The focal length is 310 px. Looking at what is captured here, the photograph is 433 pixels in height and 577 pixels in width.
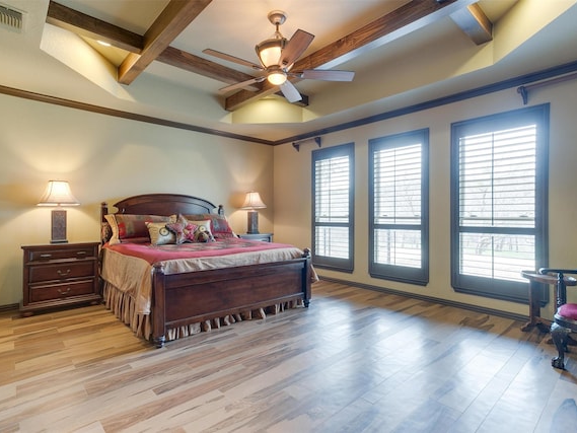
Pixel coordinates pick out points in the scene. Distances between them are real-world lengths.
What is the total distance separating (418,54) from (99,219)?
15.2 feet

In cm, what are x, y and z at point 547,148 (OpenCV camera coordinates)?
(269, -71, 333)

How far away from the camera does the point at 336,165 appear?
5399 millimetres

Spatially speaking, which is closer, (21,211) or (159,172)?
(21,211)

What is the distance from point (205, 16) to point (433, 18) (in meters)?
2.02

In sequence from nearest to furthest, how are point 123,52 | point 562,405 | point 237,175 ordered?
point 562,405 < point 123,52 < point 237,175

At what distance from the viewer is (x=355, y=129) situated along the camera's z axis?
16.7ft

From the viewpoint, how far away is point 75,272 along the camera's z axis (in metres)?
3.79

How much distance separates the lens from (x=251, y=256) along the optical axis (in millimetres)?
3425

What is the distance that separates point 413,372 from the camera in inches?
92.0

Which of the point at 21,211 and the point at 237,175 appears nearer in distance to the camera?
the point at 21,211

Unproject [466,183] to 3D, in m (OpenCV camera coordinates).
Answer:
(2.20, -0.41, 3.92)

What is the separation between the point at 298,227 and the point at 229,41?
350 cm

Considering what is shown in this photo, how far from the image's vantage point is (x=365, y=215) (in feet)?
16.3

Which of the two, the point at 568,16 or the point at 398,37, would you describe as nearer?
the point at 568,16

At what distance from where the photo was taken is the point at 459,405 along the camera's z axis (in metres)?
1.95

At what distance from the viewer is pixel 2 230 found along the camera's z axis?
3691mm

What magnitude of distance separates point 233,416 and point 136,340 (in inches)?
60.5

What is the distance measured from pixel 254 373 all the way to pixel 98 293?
2722mm

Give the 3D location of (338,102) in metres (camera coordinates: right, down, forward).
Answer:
(0.72, -1.65, 4.58)

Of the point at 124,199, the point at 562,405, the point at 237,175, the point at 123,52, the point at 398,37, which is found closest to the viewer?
the point at 562,405

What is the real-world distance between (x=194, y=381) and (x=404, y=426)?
137 centimetres

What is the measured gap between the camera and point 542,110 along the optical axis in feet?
11.1
